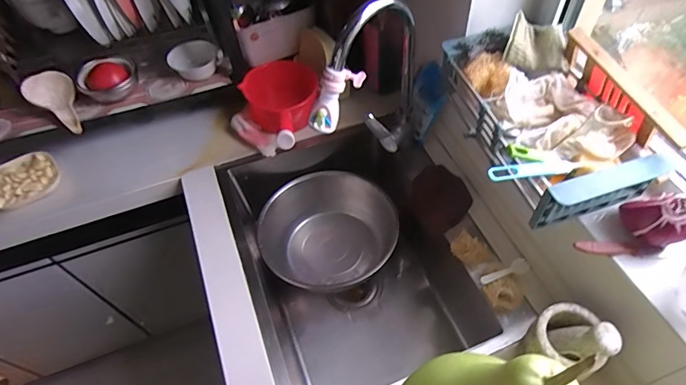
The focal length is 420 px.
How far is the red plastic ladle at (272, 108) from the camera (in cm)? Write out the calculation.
Edges: (273, 61), (273, 154)
Physical size ≈ 21.5 cm
Size in pixels = 154 - 61 = 93 px
Depth = focal length × physical size / size in pixels = 420 × 21.5 / 93 = 97.1 cm
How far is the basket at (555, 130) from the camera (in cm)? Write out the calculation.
Edges: (464, 37), (610, 208)
Physical size ≈ 36.8 cm
Size in pixels = √((610 - 464)² + (208 - 37)²) = 225 px
Depth = focal length × physical size / size in pixels = 420 × 36.8 / 225 = 68.7 cm
